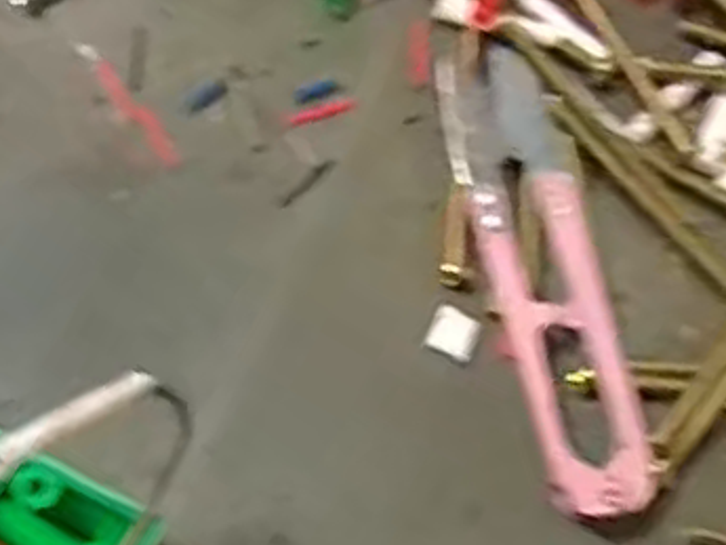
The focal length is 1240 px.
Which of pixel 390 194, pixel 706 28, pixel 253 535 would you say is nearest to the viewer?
pixel 253 535

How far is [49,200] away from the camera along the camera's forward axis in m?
0.246

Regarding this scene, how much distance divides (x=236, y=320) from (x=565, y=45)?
0.092 metres

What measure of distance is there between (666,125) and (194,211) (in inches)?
4.04

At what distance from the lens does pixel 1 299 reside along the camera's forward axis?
23.8cm

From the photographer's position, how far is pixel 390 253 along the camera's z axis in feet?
0.840

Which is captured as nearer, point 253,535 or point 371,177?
point 253,535

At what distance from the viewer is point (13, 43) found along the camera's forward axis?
0.254 m

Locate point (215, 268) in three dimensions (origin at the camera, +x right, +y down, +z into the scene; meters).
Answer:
(-0.030, -0.001, 0.248)

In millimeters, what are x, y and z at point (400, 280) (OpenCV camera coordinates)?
(7, 2, 255)

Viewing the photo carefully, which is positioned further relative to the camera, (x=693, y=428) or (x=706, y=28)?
(x=706, y=28)

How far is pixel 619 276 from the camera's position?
26.7 centimetres

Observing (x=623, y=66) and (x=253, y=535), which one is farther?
(x=623, y=66)

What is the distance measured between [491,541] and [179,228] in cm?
8.7

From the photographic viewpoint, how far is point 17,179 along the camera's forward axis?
247 mm

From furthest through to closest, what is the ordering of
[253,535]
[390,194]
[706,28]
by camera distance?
1. [706,28]
2. [390,194]
3. [253,535]

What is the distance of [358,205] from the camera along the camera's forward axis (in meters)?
0.258

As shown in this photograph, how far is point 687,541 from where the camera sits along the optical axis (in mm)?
251

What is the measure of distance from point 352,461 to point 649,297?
2.82 inches

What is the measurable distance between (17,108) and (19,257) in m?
0.032

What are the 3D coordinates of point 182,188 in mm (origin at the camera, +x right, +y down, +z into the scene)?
(-37, -17, 250)

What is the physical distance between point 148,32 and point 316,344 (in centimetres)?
7.6

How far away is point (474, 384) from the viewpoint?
0.825ft
